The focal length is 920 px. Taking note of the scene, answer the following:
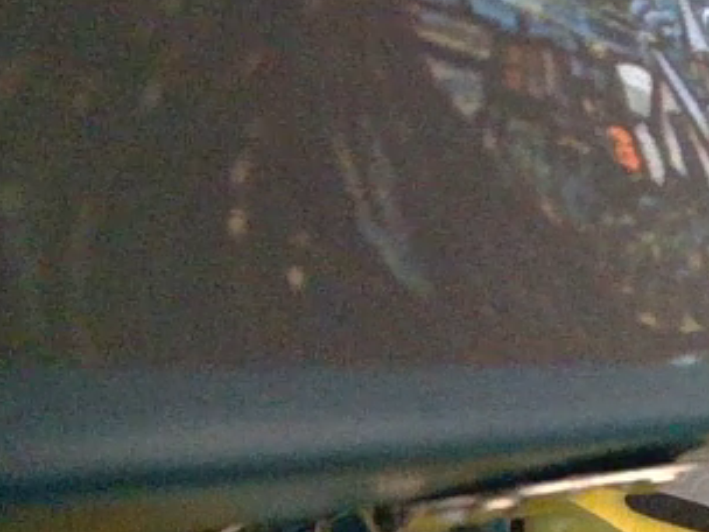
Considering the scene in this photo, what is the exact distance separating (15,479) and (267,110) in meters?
0.023

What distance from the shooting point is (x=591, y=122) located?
2.50 inches

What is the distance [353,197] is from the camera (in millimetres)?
50

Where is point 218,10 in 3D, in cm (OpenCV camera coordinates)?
(-0.7, -1.4, 5.0)

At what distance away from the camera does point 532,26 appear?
0.208 feet

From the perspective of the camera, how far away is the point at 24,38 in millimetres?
43

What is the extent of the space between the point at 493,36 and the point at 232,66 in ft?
0.067

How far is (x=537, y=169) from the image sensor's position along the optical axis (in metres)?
0.059

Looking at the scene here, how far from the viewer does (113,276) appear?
0.042 metres

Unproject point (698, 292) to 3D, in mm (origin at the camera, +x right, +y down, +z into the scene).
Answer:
(24, 2, 63)

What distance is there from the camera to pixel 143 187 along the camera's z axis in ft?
0.145

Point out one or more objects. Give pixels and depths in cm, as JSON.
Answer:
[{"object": "painted tin", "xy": [558, 10], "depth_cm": 6.6}]

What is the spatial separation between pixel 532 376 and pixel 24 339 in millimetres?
28

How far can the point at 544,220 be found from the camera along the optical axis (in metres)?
0.058
